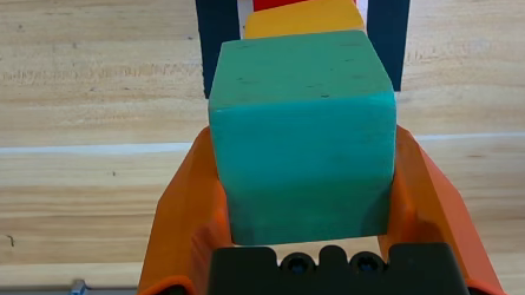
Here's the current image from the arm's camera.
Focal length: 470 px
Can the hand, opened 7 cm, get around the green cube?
yes
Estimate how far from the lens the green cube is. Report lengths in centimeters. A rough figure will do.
about 11 cm
